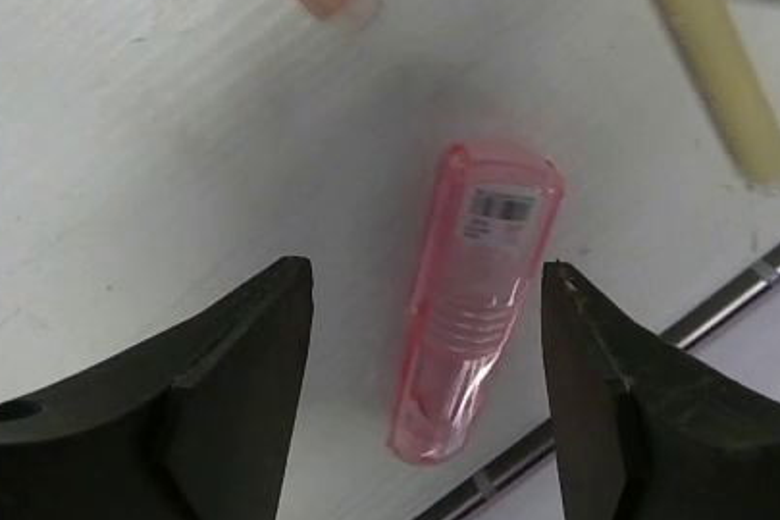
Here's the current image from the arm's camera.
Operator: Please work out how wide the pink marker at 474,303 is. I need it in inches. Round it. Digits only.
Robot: 1
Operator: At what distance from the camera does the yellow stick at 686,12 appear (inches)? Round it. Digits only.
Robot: 6
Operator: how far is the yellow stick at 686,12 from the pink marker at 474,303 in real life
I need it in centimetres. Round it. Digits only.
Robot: 8
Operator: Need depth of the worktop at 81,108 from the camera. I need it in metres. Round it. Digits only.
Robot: 0.15
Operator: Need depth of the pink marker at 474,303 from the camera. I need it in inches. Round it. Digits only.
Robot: 7
